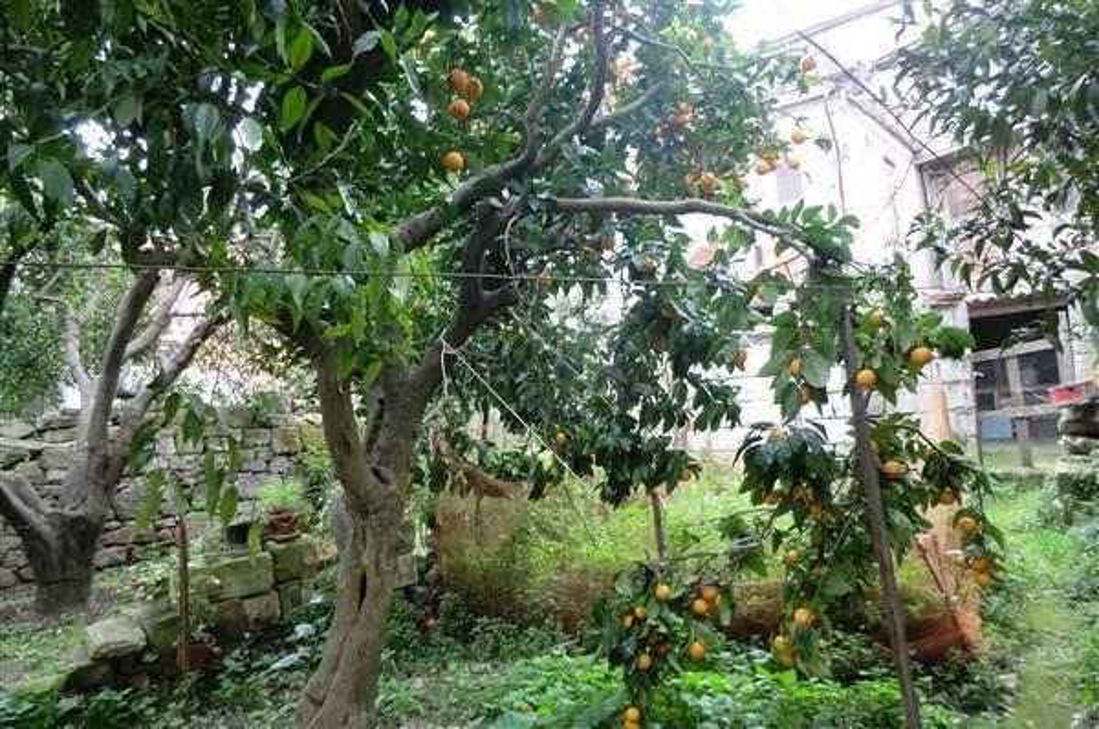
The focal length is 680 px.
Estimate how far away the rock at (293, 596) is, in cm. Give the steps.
Opposite edges: (277, 590), (313, 582)
Real size ≈ 25.0 cm
Size in the image = √((313 − 277)² + (590 − 582)²) = 37 px
Depth = focal length × real size / size in the image = 680 × 25.0 / 37 = 459.5 cm
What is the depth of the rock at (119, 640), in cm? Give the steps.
Opposite edges: (84, 638), (147, 638)
Real size ≈ 33.3 cm
Size in the image = 147 − 84 = 63 px
Depth = focal length × real size / size in the image = 680 × 33.3 / 63 = 359.4 cm
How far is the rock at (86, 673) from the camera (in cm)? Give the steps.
Opposite edges: (87, 649), (63, 691)
Real size ≈ 24.8 cm
Size in the image = √((87 − 63)² + (691 − 649)²) = 48 px
Depth = focal length × real size / size in the image = 680 × 24.8 / 48 = 351.3 cm
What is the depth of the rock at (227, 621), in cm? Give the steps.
Opposite edges: (229, 599), (229, 643)
Real size ≈ 27.5 cm
Size in the image = 643 − 599 = 44 px
Depth = focal length × real size / size in the image = 680 × 27.5 / 44 = 425.0 cm
